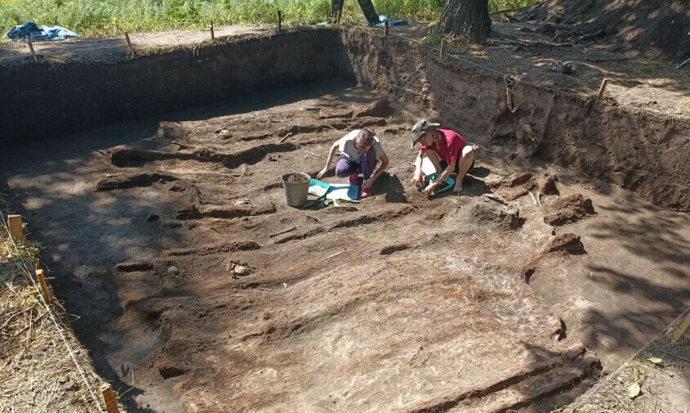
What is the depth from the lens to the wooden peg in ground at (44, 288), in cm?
369.5
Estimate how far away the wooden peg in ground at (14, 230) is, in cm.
425.0
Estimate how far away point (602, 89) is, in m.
6.510
